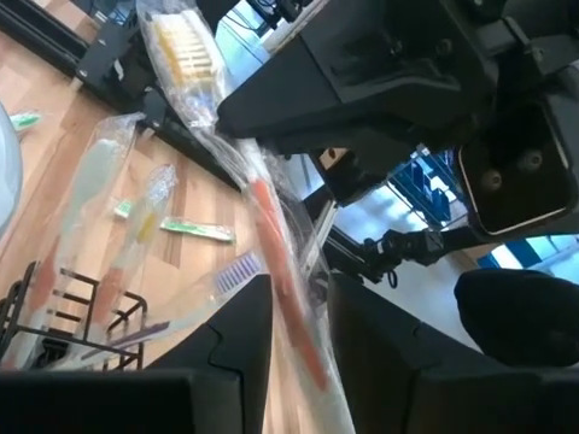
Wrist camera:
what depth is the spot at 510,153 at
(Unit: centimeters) 15.5
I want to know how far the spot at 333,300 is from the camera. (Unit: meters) 0.098
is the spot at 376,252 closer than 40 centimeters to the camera no
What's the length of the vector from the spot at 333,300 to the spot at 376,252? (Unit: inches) 30.1
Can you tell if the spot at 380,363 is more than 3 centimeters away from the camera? yes
